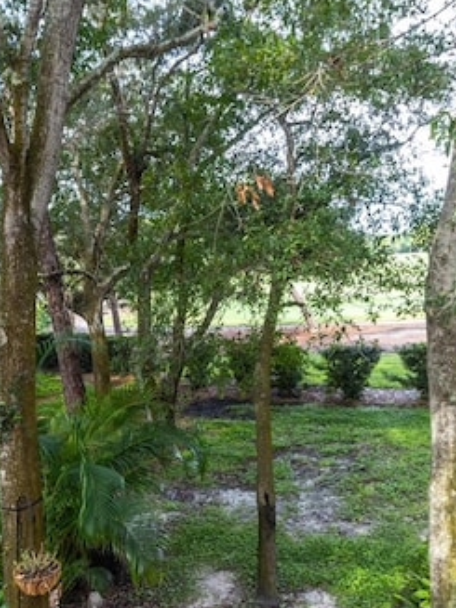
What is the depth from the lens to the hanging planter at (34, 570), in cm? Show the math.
Opposite edges: (12, 573), (61, 573)
True size across the line of sight ≈ 23.9 cm
Size in pixels = 61 − 12 = 49 px
Focal length ≈ 610 px
Distance from the camera = focal length × true size / size in pixels = 610 × 23.9 / 49 = 297.5 cm
